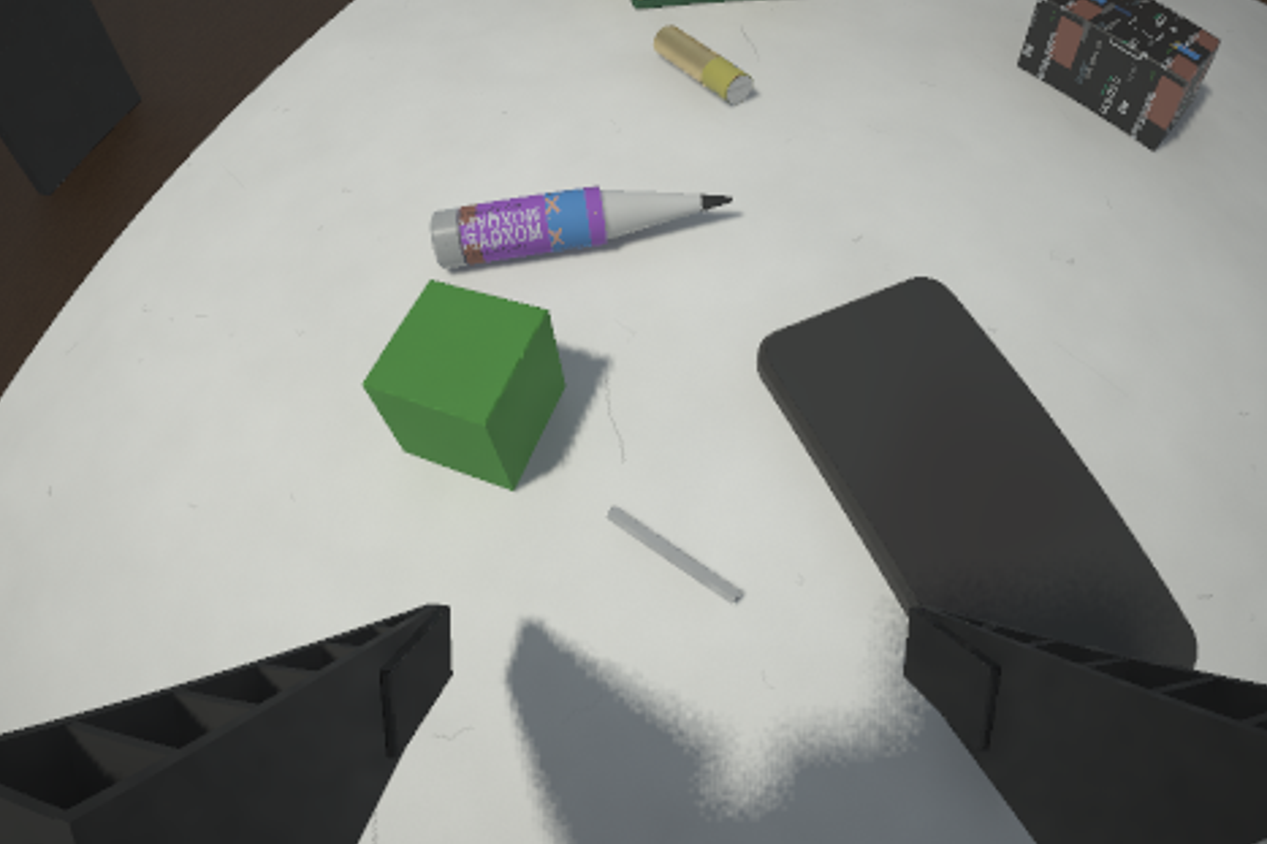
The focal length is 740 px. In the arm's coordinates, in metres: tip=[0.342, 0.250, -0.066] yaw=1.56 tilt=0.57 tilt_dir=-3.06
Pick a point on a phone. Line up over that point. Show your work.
Phone: pixel (964, 476)
Spot straight below the gripper: (681, 674)
Offset right in the image ≈ 0.074 m
Offset up in the image ≈ 0.045 m
Image right, in the arm's axes = (cos(yaw), sin(yaw)) = (cos(1.56), sin(1.56)) = (0.011, 1.000)
Image up, in the arm's axes = (-sin(yaw), cos(yaw)) = (-1.000, 0.011)
Move = offset right × image right + offset up × image up = 0.074 × (0.011, 1.000) + 0.045 × (-1.000, 0.011) = (-0.044, 0.074) m
Target = tip + move = (0.342, 0.250) + (-0.044, 0.074) = (0.298, 0.324) m
Distance to move = √((-0.044)² + 0.074²) = 0.086 m
Lined up before the move (within 0.02 m)? 0.086 ≥ 0.02, so no
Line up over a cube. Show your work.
Cube: pixel (470, 381)
Spot straight below the gripper: (681, 674)
Offset right in the image ≈ -0.048 m
Offset up in the image ≈ 0.058 m
Image right, in the arm's axes = (cos(yaw), sin(yaw)) = (cos(1.56), sin(1.56)) = (0.011, 1.000)
Image up, in the arm's axes = (-sin(yaw), cos(yaw)) = (-1.000, 0.011)
Move = offset right × image right + offset up × image up = -0.048 × (0.011, 1.000) + 0.058 × (-1.000, 0.011) = (-0.059, -0.047) m
Target = tip + move = (0.342, 0.250) + (-0.059, -0.047) = (0.283, 0.203) m
Distance to move = √((-0.059)² + (-0.047)²) = 0.075 m
Lined up before the move (within 0.02 m)? 0.075 ≥ 0.02, so no
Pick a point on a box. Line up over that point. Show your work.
Box: pixel (1119, 55)
Spot straight below the gripper: (681, 674)
Offset right in the image ≈ 0.197 m
Offset up in the image ≈ 0.226 m
Image right, in the arm's axes = (cos(yaw), sin(yaw)) = (cos(1.56), sin(1.56)) = (0.011, 1.000)
Image up, in the arm's axes = (-sin(yaw), cos(yaw)) = (-1.000, 0.011)
Move = offset right × image right + offset up × image up = 0.197 × (0.011, 1.000) + 0.226 × (-1.000, 0.011) = (-0.224, 0.199) m
Target = tip + move = (0.342, 0.250) + (-0.224, 0.199) = (0.118, 0.449) m
Distance to move = √((-0.224)² + 0.199²) = 0.300 m
Lined up before the move (within 0.02 m)? 0.300 ≥ 0.02, so no
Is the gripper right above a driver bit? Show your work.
Driver bit: pixel (674, 554)
Spot straight below the gripper: (681, 674)
Offset right in the image ≈ -0.001 m
Offset up in the image ≈ 0.028 m
Image right, in the arm's axes = (cos(yaw), sin(yaw)) = (cos(1.56), sin(1.56)) = (0.011, 1.000)
Image up, in the arm's axes = (-sin(yaw), cos(yaw)) = (-1.000, 0.011)
Move = offset right × image right + offset up × image up = -0.001 × (0.011, 1.000) + 0.028 × (-1.000, 0.011) = (-0.028, -0.001) m
Target = tip + move = (0.342, 0.250) + (-0.028, -0.001) = (0.314, 0.249) m
Distance to move = √((-0.028)² + (-0.001)²) = 0.028 m
Lined up (within 0.02 m)? 0.028 ≥ 0.02, so no
